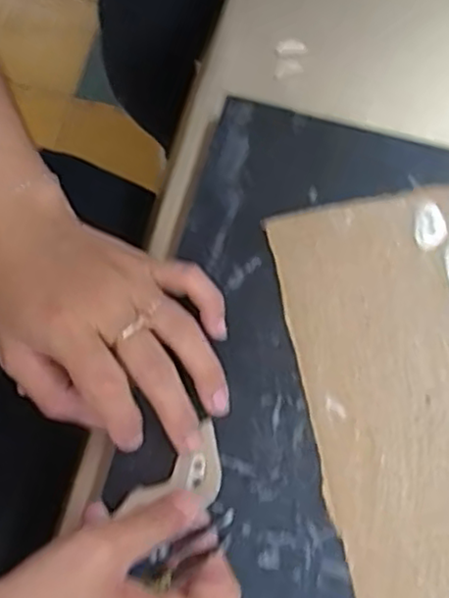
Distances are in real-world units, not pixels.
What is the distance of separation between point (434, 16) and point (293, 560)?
332 millimetres

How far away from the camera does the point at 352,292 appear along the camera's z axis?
358mm

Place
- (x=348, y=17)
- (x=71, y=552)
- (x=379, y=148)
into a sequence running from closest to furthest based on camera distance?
1. (x=71, y=552)
2. (x=379, y=148)
3. (x=348, y=17)

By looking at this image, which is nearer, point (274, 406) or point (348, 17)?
point (274, 406)

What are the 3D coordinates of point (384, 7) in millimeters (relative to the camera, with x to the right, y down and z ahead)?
(105, -192, 421)

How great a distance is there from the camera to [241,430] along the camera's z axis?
351 millimetres

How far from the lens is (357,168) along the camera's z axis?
1.224 feet

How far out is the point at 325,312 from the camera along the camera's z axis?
0.357 meters

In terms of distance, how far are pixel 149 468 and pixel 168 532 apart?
40mm

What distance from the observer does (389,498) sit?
1.103ft

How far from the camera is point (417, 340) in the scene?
0.349 metres

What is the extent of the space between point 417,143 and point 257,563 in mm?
236

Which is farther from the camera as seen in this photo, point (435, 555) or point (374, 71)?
point (374, 71)

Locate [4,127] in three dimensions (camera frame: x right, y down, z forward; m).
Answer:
(-0.116, -0.092, 0.367)

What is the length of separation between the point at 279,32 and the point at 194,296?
189 millimetres

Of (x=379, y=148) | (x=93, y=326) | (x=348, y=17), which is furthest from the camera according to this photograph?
(x=348, y=17)

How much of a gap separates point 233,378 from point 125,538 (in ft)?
0.313

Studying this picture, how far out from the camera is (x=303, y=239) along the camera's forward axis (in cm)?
36.4

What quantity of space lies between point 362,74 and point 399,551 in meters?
0.271

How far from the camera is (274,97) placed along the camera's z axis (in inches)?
15.82

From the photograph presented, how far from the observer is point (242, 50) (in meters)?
0.412

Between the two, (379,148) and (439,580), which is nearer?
(439,580)

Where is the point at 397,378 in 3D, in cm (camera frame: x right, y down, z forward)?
(8.9, 4.0, 34.7)
